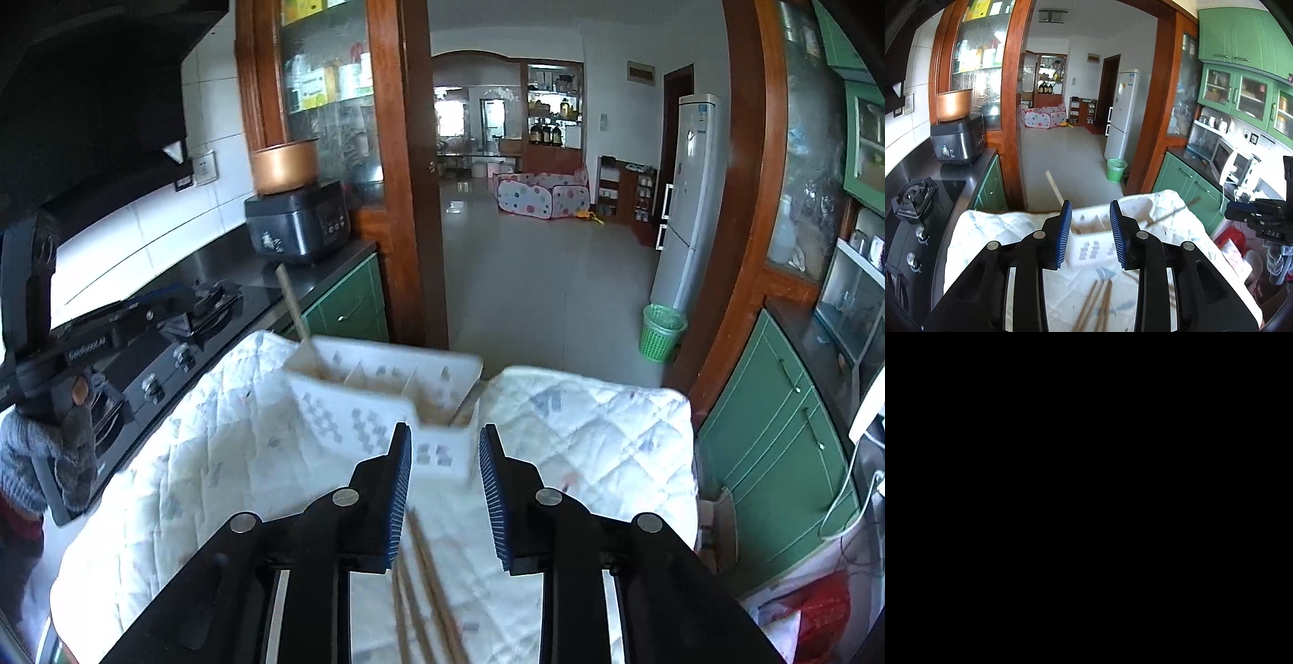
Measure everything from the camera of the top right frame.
Q: How far back is the point at x=1126, y=66 relative to the white organizer at x=1094, y=249, as seen by the camera (metres)? Answer in JSON.
A: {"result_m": 2.46}
Q: how far between the white organizer at x=1094, y=249 and the point at x=1162, y=123
Give it in metres. Answer in JSON.
A: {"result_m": 1.20}
Q: Who's closer to the camera, the point at x=1051, y=82 or the point at x=1039, y=146? Answer in JSON.
A: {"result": "point at x=1039, y=146"}
Q: Now find how far the point at x=1126, y=66 is from the point at x=1042, y=134. Give it in metres. Answer in JSON.
A: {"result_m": 2.34}
